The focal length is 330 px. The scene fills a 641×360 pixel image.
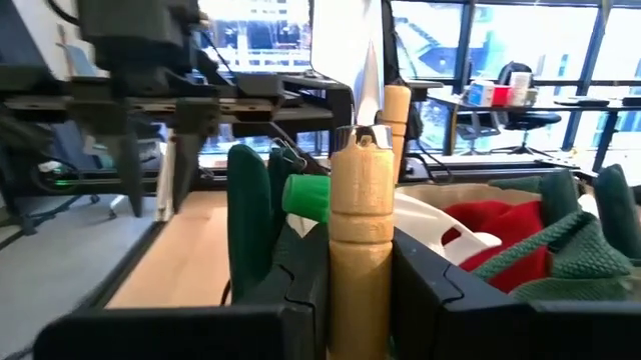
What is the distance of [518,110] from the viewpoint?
216.5cm

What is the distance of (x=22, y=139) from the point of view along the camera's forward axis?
1.639ft

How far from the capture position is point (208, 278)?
333mm

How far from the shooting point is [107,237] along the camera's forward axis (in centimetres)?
196.5

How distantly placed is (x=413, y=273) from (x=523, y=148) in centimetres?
404.3

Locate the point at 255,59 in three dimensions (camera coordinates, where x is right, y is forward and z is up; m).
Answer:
(-0.710, 3.232, 1.200)

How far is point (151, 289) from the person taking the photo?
0.316m

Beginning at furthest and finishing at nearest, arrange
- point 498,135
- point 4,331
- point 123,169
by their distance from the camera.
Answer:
point 498,135 > point 4,331 > point 123,169

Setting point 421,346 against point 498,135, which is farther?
point 498,135

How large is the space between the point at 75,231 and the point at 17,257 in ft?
0.993

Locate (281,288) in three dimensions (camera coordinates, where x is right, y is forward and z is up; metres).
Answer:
(-0.009, 0.064, -0.021)

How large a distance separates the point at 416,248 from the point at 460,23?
3.958m

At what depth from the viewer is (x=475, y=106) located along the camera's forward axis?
84.56 inches

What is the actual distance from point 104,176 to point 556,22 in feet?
14.453

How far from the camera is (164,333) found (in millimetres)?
36

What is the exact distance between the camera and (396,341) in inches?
3.31

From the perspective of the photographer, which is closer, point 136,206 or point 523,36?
point 136,206
